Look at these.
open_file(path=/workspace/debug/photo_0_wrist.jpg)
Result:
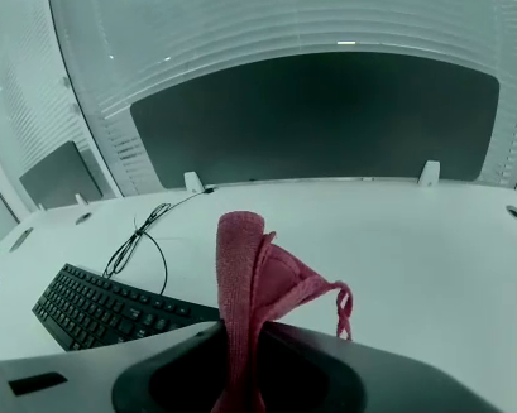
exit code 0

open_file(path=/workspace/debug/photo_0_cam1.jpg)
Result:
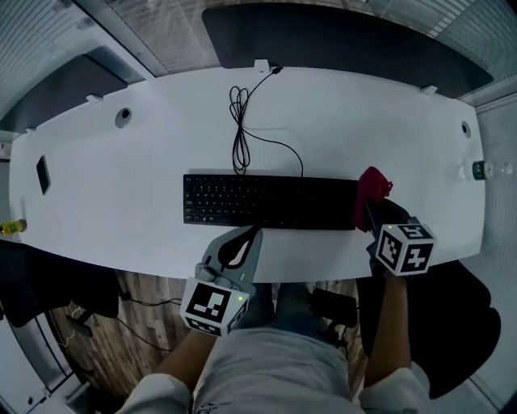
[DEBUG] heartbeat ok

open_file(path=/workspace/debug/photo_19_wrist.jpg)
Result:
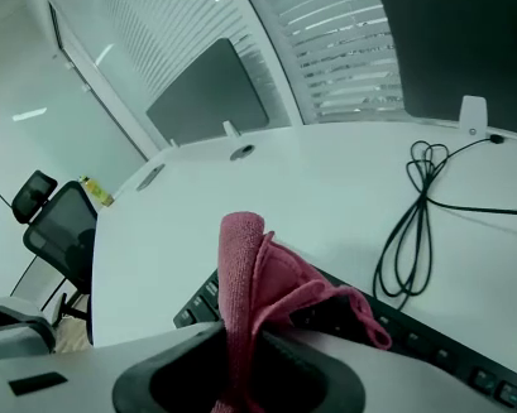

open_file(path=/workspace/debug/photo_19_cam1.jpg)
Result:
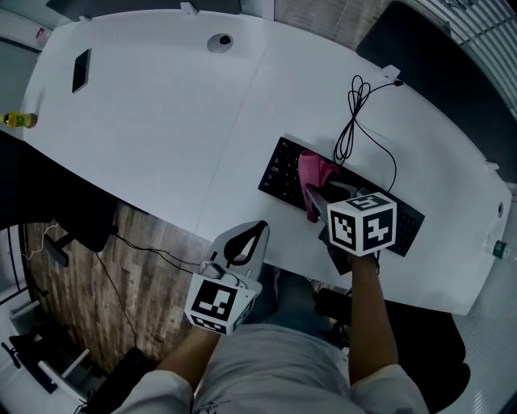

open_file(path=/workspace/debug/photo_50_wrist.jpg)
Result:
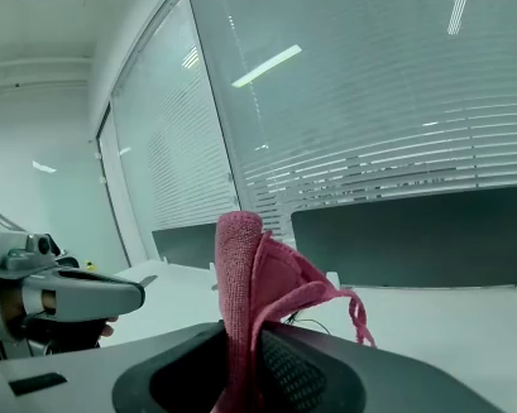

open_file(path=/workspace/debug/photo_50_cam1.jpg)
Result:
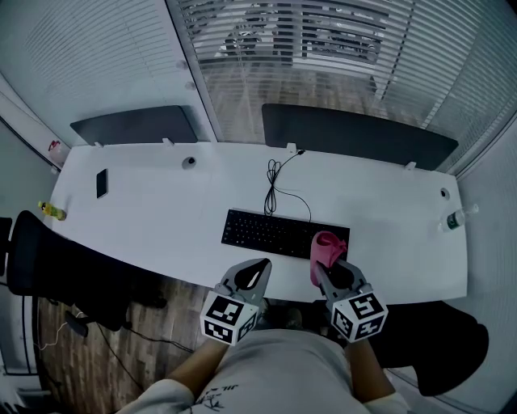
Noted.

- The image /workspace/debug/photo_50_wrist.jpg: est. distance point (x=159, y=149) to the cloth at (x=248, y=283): 117 cm
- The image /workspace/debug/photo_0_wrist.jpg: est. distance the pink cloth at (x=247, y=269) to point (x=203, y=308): 12 cm
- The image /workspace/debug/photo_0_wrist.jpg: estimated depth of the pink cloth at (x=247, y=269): 10 cm
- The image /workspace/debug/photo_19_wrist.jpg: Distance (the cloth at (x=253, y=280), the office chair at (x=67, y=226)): 135 cm
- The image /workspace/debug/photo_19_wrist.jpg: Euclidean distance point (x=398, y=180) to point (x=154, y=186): 69 cm
